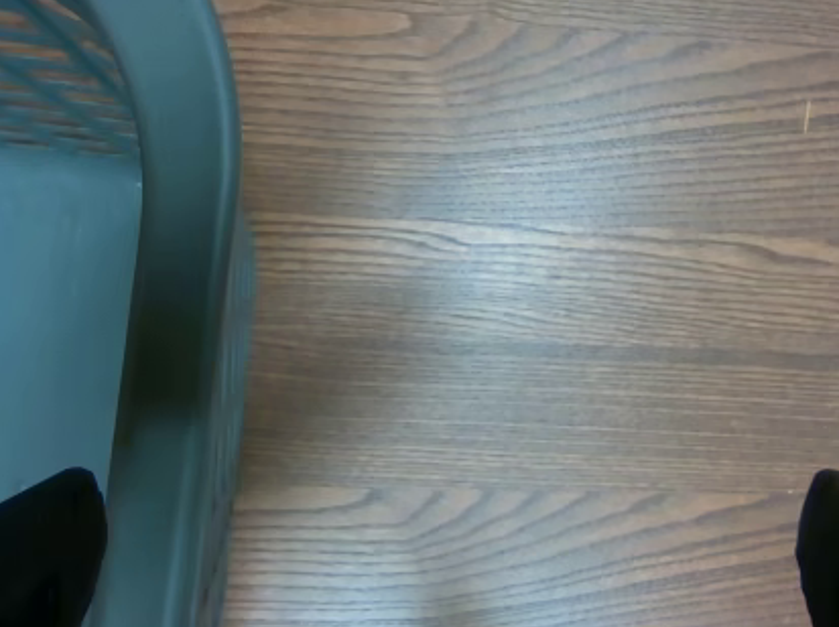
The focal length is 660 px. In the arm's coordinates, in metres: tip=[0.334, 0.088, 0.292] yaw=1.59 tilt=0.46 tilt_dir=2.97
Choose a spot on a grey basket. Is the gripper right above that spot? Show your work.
Grey basket: at (21, 244)
Spot straight below the gripper: (391, 329)
Gap right in the picture ~ -0.204 m
Gap up in the picture ~ 0.047 m
Picture right, in the arm's axes = (cos(yaw), sin(yaw)) = (cos(1.59), sin(1.59)) = (-0.019, 1.000)
Picture up, in the arm's axes = (-sin(yaw), cos(yaw)) = (-1.000, -0.019)
Move = gap right * picture right + gap up * picture up = -0.204 * (-0.019, 1.000) + 0.047 * (-1.000, -0.019) = (-0.043, -0.205) m
New position = tip + move = (0.334, 0.088) + (-0.043, -0.205) = (0.291, -0.117) m
Length of the move = sqrt((-0.043)**2 + (-0.205)**2) = 0.209 m
Lined up (within 0.02 m)? 0.209 >= 0.02, so no
